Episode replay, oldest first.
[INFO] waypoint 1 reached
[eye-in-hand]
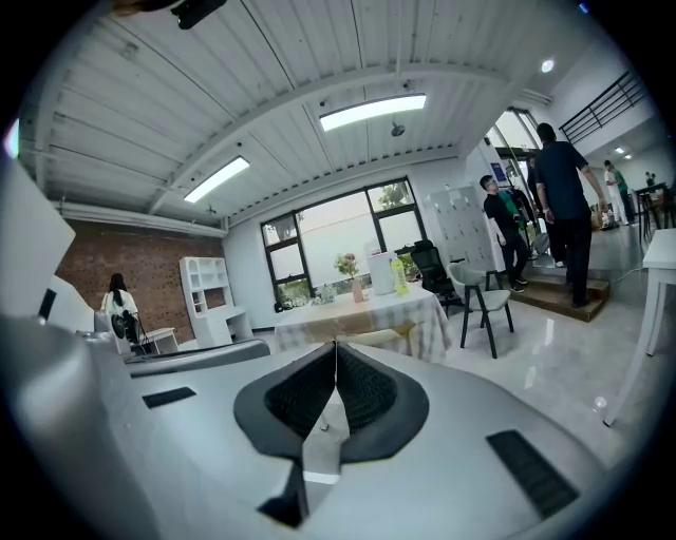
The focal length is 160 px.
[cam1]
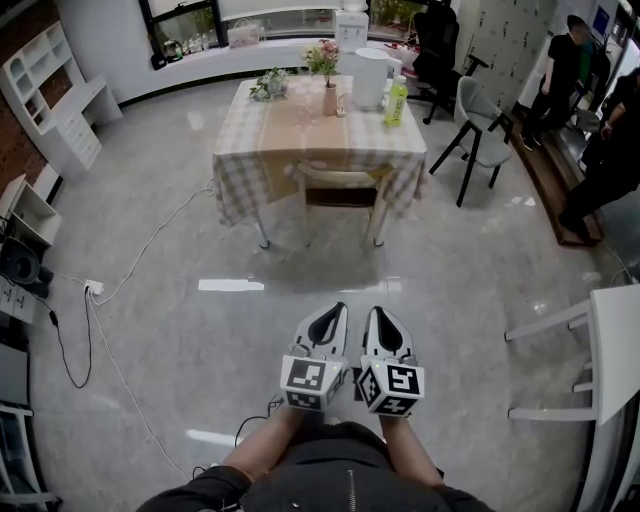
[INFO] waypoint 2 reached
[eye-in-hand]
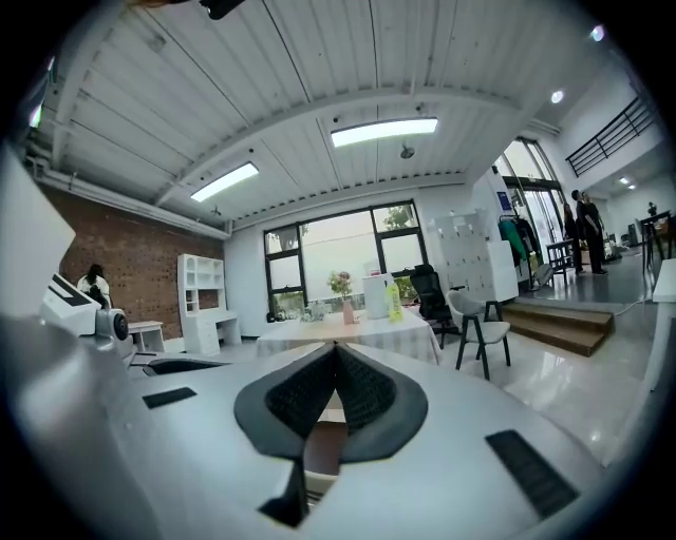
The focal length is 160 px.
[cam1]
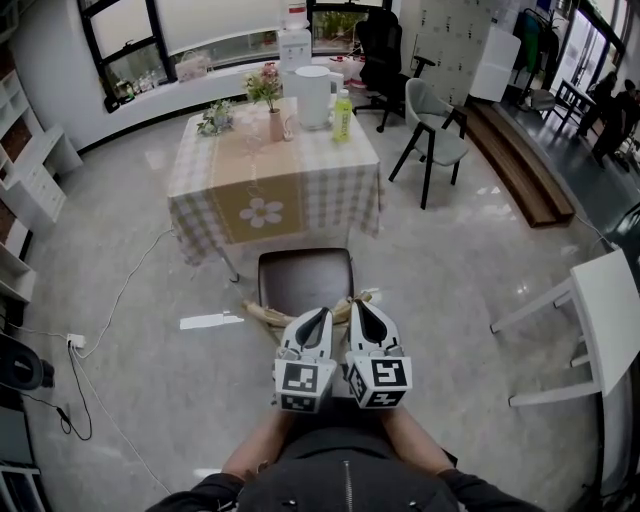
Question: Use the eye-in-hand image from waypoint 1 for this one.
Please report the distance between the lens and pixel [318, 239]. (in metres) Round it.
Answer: 3.4 m

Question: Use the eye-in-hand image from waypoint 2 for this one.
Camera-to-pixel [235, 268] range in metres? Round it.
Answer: 3.4 m

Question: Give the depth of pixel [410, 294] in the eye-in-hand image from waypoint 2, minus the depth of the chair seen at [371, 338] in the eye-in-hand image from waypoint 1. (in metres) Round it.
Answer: 2.1 m

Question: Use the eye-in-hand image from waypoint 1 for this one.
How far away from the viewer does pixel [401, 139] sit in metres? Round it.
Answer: 2.2 m

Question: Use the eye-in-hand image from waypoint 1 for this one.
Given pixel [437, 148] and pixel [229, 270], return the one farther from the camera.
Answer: pixel [229, 270]

